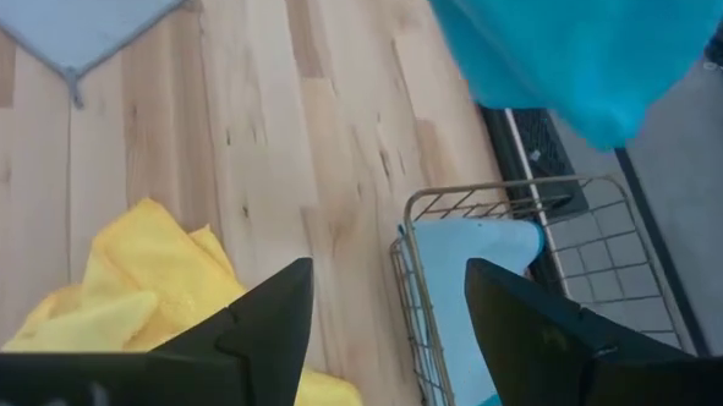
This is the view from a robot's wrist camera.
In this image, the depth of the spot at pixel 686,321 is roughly 62.6 inches.
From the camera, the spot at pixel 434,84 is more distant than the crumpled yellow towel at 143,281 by 6.7 inches.
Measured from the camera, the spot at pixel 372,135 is 17.5 inches away.
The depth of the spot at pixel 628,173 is 69.5 inches.
